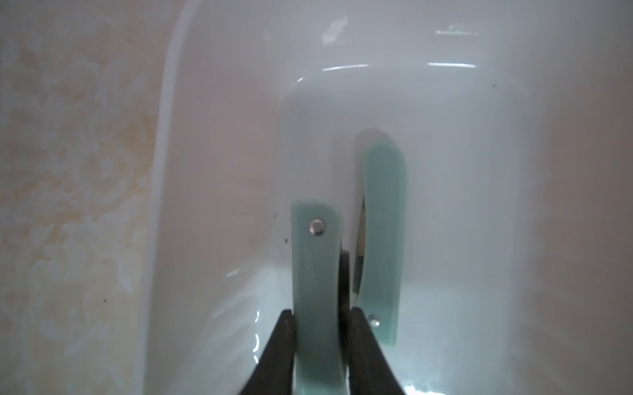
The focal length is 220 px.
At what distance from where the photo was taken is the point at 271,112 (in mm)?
125

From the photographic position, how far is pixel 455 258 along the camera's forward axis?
0.111m

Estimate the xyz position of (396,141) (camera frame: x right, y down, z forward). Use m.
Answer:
(0.041, -0.027, 0.117)

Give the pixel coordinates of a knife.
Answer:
(316,273)

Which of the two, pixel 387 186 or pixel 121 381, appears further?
pixel 121 381

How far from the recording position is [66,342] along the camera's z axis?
0.569 feet

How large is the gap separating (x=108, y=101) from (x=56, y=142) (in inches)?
2.34

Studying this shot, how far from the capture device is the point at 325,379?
0.080m

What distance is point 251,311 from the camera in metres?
0.130

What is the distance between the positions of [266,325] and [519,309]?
13.0 cm

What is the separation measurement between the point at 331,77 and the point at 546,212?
4.68 inches

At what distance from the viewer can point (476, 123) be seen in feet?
0.356

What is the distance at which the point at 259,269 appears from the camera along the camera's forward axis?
131mm

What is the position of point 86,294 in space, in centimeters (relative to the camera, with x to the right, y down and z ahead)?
(-17.8, 7.1, 17.0)

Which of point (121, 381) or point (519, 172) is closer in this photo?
point (519, 172)

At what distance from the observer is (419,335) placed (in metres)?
0.115

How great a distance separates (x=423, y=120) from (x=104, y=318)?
25.3 centimetres
